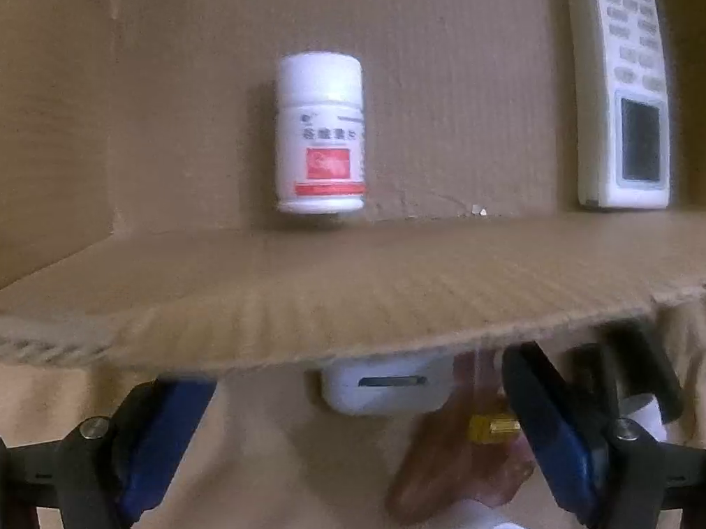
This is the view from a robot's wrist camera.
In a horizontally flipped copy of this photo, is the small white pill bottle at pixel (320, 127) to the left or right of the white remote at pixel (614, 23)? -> right
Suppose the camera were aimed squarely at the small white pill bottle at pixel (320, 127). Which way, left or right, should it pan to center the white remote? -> right
